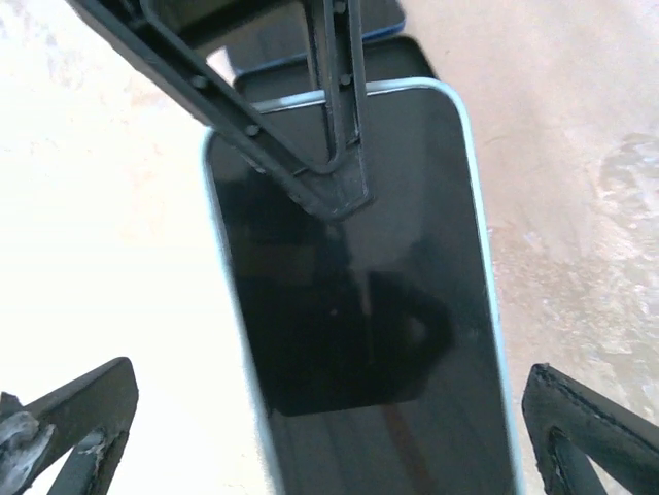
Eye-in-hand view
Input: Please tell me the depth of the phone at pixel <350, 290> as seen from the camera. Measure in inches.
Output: around 4.3 inches
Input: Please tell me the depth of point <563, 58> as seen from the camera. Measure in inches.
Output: around 12.6 inches
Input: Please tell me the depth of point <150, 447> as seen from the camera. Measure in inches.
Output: around 9.0 inches
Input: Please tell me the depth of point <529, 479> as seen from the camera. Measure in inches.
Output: around 8.6 inches
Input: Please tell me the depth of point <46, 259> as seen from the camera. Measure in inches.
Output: around 10.6 inches
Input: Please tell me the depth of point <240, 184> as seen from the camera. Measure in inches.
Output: around 4.1 inches
